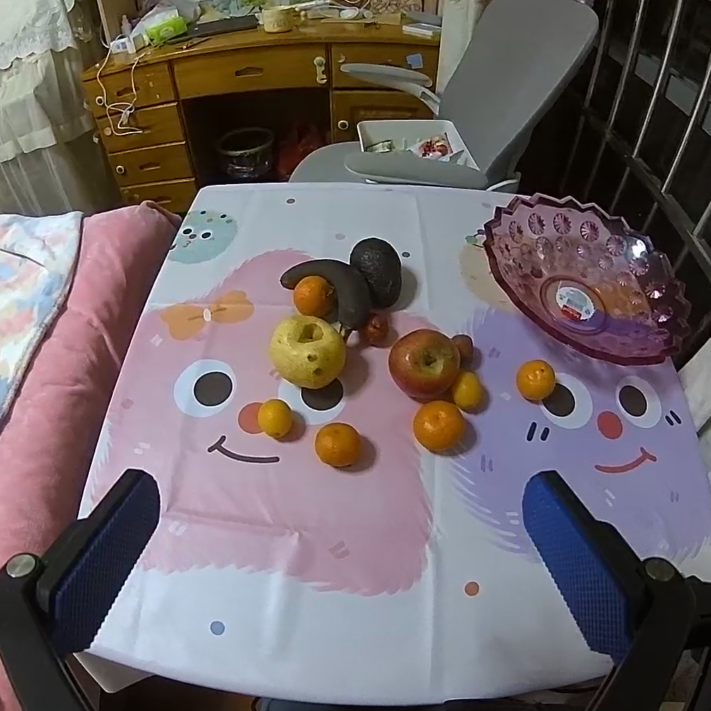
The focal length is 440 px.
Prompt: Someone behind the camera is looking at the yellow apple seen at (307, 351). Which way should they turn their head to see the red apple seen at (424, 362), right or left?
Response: Right.

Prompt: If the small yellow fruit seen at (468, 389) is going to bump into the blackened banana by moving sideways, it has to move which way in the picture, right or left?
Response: Left.

